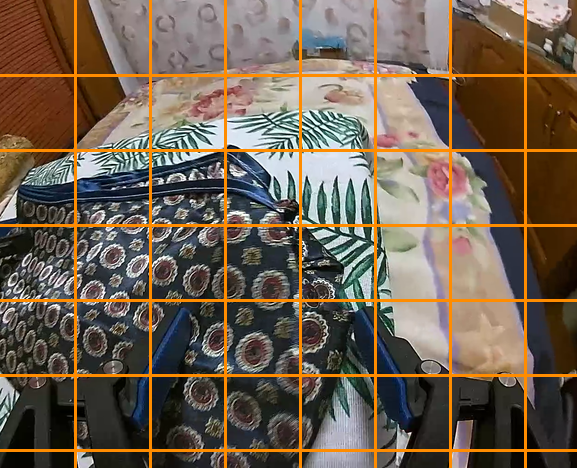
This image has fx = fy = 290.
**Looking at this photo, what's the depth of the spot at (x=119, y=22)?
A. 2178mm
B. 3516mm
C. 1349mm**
C

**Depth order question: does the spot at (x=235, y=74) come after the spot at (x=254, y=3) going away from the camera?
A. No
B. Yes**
A

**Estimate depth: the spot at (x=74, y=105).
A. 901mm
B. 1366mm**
A

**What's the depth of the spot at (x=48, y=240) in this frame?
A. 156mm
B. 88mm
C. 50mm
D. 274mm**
A

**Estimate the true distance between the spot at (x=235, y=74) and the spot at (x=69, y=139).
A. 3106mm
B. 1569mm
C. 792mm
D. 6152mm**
C

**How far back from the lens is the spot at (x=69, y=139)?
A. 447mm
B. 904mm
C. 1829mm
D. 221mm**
B

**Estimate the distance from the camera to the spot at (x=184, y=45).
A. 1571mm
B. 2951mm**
A

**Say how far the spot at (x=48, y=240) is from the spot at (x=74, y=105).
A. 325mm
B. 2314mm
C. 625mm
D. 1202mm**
D

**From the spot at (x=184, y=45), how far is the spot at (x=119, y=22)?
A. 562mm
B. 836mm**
A

